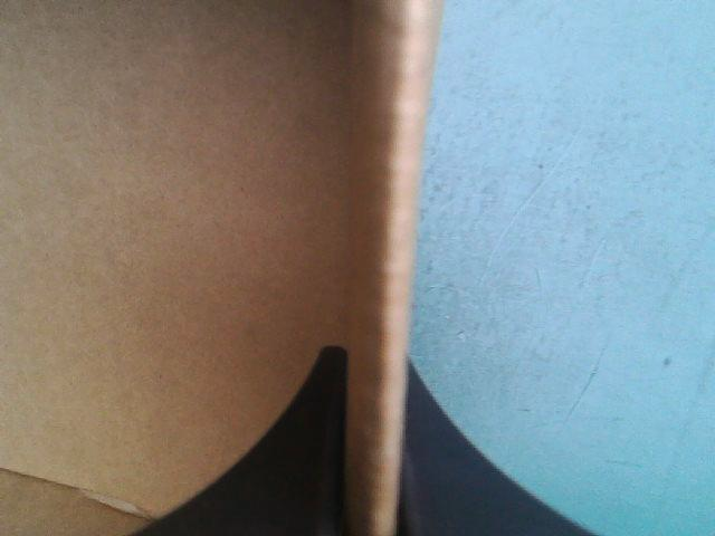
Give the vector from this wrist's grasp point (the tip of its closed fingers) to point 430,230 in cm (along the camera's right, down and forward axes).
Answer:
(3.5, -3.8, 15.1)

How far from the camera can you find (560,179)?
10.85 inches

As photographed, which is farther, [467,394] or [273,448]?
[467,394]

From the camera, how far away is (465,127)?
27.4 centimetres

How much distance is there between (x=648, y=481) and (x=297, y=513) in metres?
0.278

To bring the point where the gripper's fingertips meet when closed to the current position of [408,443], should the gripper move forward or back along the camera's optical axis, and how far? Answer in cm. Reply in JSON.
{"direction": "back", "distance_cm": 4.1}

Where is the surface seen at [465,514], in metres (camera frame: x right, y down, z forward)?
(0.012, 0.031, 0.063)

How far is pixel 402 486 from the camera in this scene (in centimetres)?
7.3

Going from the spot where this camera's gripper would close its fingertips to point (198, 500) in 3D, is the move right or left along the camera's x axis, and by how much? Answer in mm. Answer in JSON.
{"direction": "left", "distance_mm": 20}

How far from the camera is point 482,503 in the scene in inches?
2.61

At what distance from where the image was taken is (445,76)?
27.4 cm

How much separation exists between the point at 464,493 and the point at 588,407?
0.237 m

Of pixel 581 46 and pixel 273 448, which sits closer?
pixel 273 448

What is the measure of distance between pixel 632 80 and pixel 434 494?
0.268 m

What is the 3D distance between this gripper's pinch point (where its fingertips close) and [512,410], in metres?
0.178

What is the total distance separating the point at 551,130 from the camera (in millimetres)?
275

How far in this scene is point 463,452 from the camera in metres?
0.080

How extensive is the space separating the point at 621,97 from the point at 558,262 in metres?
0.088

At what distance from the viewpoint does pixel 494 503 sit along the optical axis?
66 mm

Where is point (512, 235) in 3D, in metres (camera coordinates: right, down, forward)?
(0.078, -0.004, 0.275)

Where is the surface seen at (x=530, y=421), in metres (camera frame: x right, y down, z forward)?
(0.086, 0.089, 0.275)

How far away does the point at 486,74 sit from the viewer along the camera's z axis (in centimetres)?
27.4

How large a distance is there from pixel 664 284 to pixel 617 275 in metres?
0.024

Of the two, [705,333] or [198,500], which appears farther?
[705,333]

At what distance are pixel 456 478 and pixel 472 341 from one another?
20.7cm
